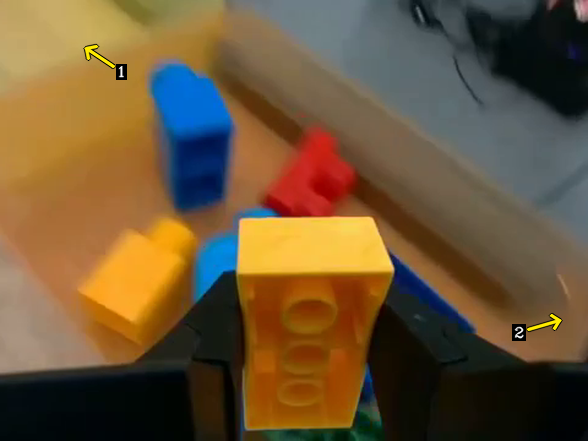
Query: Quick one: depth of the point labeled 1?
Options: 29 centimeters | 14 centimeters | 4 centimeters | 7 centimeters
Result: 29 centimeters
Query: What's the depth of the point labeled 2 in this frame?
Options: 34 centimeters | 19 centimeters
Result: 19 centimeters
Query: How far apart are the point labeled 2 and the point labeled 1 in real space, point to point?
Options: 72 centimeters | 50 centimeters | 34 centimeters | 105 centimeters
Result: 34 centimeters
